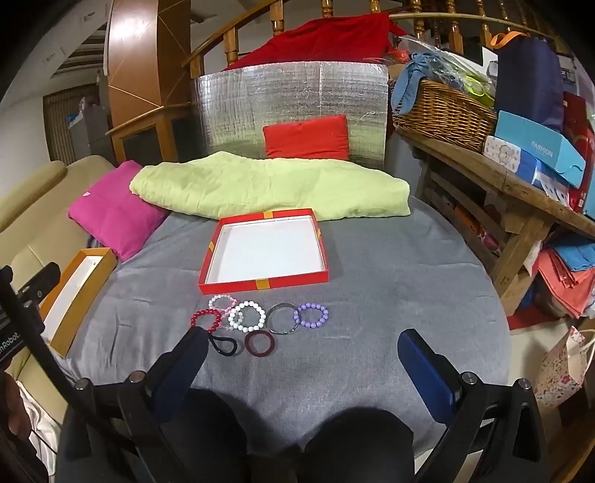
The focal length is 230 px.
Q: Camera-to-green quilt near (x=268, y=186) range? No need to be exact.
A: 65 centimeters
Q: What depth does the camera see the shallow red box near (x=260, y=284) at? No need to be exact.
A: 44 centimeters
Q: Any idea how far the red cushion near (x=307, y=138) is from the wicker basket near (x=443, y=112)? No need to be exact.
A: 64 centimeters
